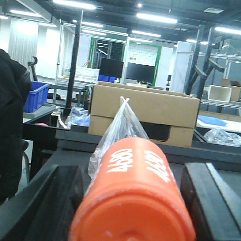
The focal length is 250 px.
The vector from the spot at pixel (159, 203) to the orange cylinder at (133, 190) has a length of 1 cm.
Between the spot at pixel (21, 141) and the spot at pixel (129, 205), the greater distance from the camera belongs to the spot at pixel (21, 141).
Of the spot at pixel (180, 136) and the orange cylinder at (133, 190), nearest the camera position is the orange cylinder at (133, 190).
Of the two, the spot at pixel (159, 203) and the spot at pixel (119, 86), the farther is the spot at pixel (119, 86).
